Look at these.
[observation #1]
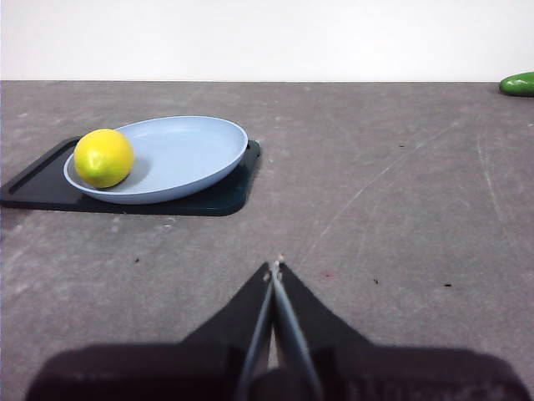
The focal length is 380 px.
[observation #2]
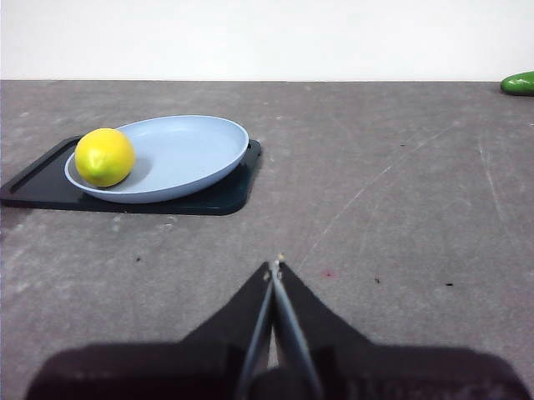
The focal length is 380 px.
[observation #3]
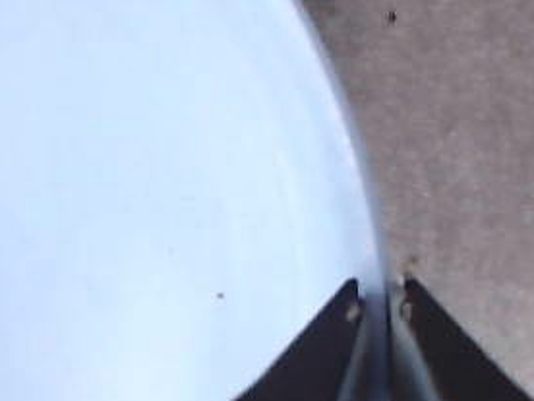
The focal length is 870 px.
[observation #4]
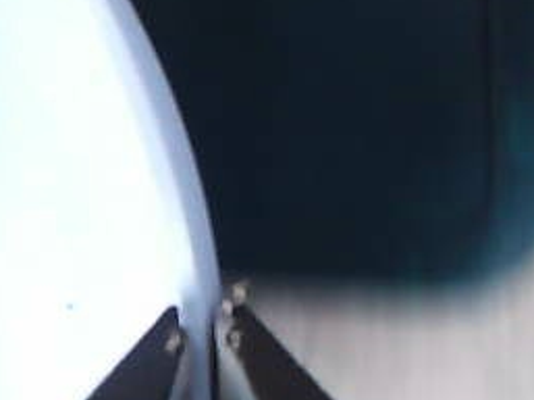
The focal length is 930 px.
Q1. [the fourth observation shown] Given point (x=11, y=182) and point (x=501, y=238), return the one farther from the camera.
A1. Point (x=501, y=238)

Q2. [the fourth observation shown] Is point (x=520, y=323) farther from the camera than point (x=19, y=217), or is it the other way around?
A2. Point (x=520, y=323)

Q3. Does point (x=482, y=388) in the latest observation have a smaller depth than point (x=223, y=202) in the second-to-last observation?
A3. No

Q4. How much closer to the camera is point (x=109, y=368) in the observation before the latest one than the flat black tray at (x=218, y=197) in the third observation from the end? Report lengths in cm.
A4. 19.0 centimeters

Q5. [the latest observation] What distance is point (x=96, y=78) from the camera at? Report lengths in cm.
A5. 14.5 centimeters

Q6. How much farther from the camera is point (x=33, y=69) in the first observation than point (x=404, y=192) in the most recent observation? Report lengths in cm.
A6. 56.0 centimeters

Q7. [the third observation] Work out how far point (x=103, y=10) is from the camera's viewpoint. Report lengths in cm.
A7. 17.1 centimeters

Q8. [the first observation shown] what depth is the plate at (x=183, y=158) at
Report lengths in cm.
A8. 44.9 centimeters

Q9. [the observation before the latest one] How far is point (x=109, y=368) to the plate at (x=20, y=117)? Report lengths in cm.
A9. 5.6 centimeters

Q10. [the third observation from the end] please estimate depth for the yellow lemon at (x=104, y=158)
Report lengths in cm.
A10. 37.0 centimeters

